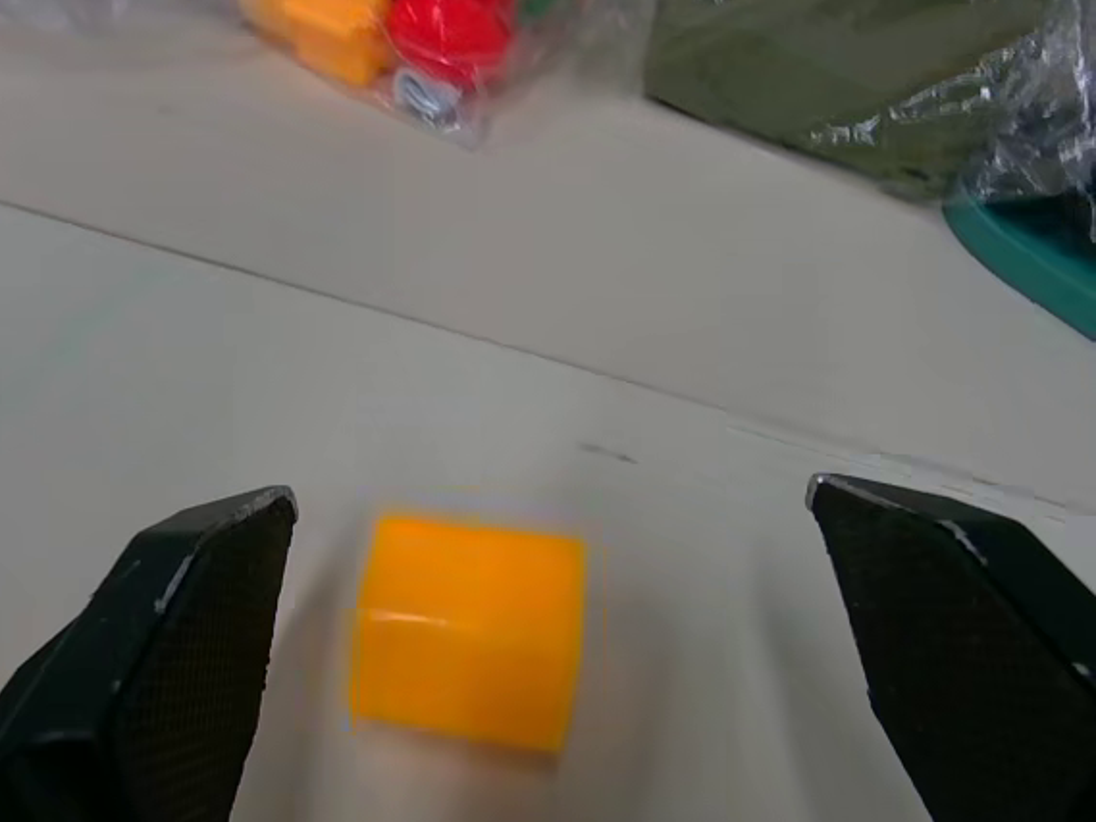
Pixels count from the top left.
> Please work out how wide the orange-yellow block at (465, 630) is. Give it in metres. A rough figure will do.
~0.03m
